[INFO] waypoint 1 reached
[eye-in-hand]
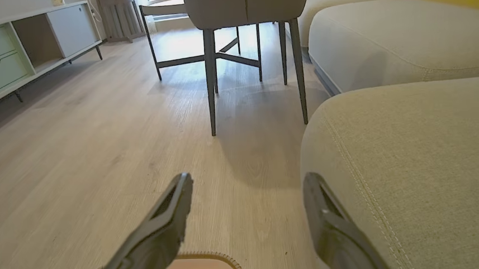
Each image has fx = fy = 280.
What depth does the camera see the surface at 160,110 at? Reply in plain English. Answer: About 141.2 centimeters.
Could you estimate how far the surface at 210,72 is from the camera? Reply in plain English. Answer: Roughly 106.9 centimeters.
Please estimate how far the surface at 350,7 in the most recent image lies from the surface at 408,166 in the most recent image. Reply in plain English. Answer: That's roughly 114.8 centimeters.
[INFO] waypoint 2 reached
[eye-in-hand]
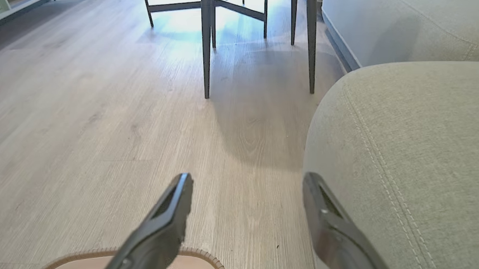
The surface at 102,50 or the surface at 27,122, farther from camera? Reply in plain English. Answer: My answer is the surface at 102,50.
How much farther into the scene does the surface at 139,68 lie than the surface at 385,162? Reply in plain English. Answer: Close to 97.4 centimeters.
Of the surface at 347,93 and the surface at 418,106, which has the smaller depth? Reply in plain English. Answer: The surface at 418,106 is closer to the camera.
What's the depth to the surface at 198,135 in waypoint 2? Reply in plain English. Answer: About 84.3 centimeters.
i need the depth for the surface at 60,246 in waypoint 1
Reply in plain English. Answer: I'd estimate 73.8 centimeters.
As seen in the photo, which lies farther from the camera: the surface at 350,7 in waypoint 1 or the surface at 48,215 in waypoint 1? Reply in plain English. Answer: The surface at 350,7 in waypoint 1, I'd say.
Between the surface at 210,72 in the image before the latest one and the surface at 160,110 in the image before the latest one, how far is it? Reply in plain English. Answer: I get 46.6 centimeters.
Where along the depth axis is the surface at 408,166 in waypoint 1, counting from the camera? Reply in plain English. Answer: I'd say 29.7 centimeters.
